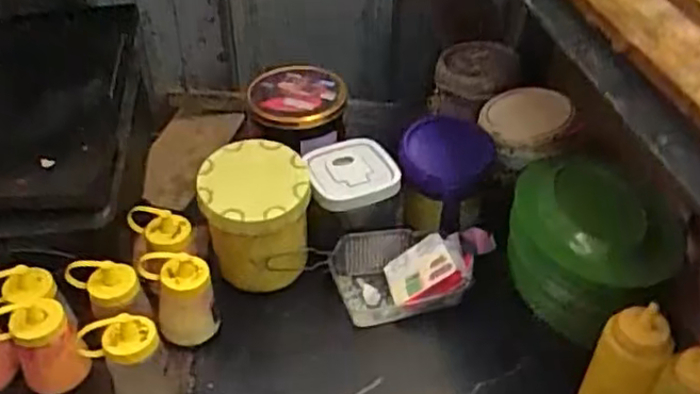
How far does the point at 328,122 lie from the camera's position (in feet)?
3.189

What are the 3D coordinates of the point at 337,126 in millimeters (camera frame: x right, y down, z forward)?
(-19, -100, 977)

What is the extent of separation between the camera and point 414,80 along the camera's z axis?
4.768 ft

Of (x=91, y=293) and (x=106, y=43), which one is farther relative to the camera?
(x=106, y=43)

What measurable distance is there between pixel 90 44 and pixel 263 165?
501 mm

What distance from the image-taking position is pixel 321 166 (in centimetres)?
94.5

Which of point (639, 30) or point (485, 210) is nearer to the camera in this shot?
point (639, 30)

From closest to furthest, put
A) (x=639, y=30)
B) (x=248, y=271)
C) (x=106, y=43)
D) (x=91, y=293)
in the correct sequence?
(x=639, y=30) < (x=91, y=293) < (x=248, y=271) < (x=106, y=43)

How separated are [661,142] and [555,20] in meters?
0.227

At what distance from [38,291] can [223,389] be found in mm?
243

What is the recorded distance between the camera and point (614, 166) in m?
0.880

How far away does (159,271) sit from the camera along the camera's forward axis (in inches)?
31.55

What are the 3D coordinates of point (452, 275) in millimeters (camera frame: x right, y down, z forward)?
(123, 95, 846)

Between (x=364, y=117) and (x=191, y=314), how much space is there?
52.3 cm

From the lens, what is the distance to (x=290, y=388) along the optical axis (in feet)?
2.598

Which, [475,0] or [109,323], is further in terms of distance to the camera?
[475,0]

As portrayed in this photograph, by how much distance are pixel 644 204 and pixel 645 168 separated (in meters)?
0.045

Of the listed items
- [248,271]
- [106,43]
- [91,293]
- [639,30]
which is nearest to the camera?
[639,30]

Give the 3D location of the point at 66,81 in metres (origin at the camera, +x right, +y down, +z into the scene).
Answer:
(-0.476, -0.194, 1.129)

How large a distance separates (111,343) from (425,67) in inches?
34.58

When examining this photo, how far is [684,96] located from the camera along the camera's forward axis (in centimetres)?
56.5

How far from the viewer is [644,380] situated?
2.158 feet

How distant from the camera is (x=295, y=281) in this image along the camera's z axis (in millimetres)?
894
